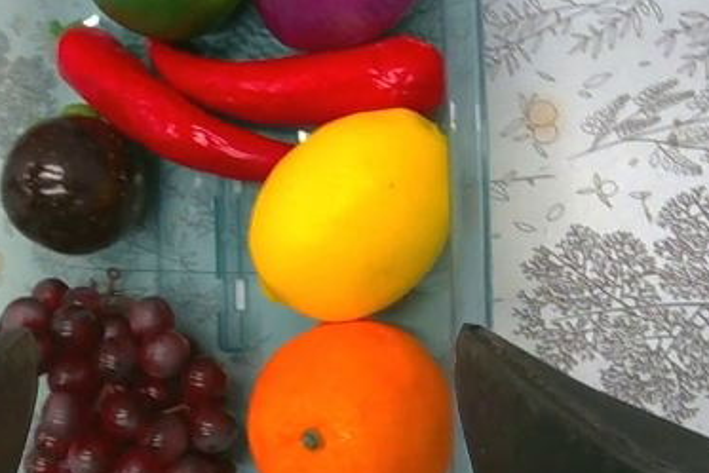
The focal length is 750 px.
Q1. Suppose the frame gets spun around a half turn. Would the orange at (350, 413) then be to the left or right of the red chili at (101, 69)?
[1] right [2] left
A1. 2

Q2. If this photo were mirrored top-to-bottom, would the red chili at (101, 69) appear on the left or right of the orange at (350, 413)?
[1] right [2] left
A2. 2

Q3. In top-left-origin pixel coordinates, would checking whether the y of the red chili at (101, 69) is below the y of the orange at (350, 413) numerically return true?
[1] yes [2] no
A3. 1

